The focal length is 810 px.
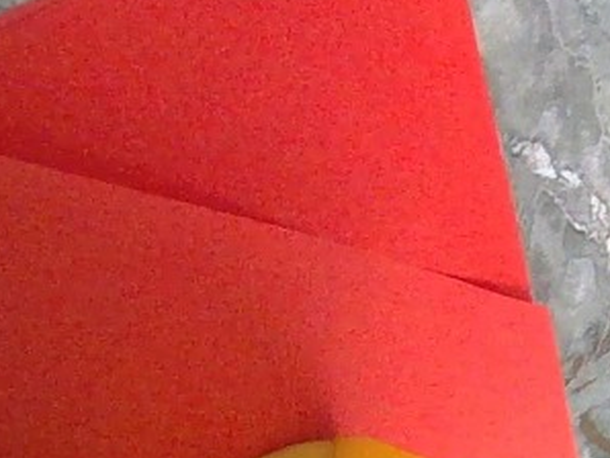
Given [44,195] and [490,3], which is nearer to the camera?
[44,195]

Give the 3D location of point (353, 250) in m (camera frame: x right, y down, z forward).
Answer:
(0.005, 0.002, 0.084)

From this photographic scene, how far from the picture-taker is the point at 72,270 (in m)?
0.065

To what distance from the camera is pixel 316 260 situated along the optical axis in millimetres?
81

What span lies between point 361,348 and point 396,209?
16mm

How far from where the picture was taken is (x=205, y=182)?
73 mm

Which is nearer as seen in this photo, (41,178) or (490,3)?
(41,178)

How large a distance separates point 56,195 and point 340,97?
1.19 inches

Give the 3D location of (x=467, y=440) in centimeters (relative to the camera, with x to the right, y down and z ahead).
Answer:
(2.1, 2.8, 10.6)

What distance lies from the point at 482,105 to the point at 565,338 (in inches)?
1.83

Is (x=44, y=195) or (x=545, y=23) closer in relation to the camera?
(x=44, y=195)

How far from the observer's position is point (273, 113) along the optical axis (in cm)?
7.5

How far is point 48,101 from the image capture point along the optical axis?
6.2 cm

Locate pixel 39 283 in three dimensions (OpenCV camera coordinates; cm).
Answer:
(-2.1, 0.4, 6.4)

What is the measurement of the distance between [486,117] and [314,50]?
2.7 cm

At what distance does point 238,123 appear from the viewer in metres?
0.073

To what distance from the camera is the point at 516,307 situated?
106 millimetres

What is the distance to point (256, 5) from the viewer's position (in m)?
0.071

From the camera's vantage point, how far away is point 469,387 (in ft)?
0.340
